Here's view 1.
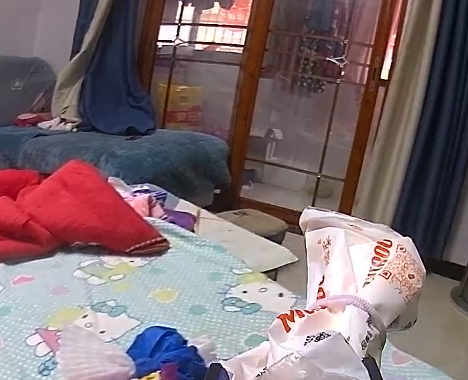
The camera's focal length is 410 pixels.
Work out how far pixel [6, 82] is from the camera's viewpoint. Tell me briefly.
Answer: 2.57 m from the camera.
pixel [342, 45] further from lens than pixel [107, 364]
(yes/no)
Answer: yes
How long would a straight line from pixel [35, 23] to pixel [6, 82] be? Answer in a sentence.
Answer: It's about 0.76 m.
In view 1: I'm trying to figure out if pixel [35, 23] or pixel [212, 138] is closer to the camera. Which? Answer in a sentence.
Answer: I'd say pixel [212, 138].
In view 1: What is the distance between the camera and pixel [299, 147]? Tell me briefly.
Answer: 2.60 m or so.
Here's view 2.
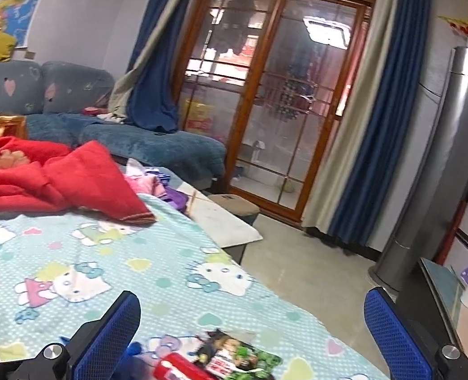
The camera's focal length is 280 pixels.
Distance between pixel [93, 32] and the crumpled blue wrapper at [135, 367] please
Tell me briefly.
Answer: Around 3.47 m, point to point.
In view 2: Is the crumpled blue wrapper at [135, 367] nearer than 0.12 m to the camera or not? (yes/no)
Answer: no
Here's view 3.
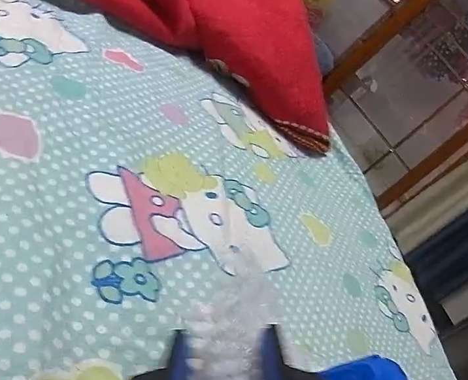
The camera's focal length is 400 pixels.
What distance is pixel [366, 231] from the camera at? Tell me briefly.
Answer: Depth: 0.35 m.
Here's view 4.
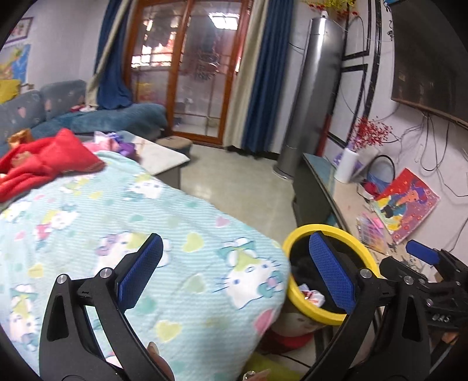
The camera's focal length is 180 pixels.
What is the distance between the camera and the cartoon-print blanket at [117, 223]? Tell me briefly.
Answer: 0.26 m, roughly.
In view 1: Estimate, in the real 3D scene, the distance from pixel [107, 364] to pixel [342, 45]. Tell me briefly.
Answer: Roughly 2.48 m in a straight line.
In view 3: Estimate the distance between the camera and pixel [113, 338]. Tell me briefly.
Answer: Maybe 0.13 m.
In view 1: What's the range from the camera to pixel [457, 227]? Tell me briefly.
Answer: 2.03 m, roughly.
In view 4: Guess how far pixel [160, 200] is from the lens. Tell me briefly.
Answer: Estimated at 0.33 m.
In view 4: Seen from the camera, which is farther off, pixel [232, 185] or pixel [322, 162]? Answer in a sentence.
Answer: Pixel [232, 185] is further away.
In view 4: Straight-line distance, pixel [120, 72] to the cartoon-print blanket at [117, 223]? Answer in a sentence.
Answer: The distance is about 2.60 m.
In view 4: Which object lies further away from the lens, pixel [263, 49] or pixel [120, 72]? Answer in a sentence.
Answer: Pixel [120, 72] sits farther back.
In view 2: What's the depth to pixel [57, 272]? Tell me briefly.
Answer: 0.28 m from the camera.
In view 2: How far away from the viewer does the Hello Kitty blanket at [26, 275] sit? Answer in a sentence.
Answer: I'd say 0.25 m.
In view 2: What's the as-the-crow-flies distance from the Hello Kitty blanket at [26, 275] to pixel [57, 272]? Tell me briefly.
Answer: Somewhere around 0.04 m.
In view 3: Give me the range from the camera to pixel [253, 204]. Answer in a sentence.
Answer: That's 0.25 m.
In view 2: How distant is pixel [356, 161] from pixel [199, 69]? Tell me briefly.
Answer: Approximately 1.79 m.
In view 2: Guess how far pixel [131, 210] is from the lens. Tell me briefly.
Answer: Around 0.45 m.
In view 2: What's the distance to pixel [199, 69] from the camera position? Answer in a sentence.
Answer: The camera is 2.63 m from pixel [199, 69].
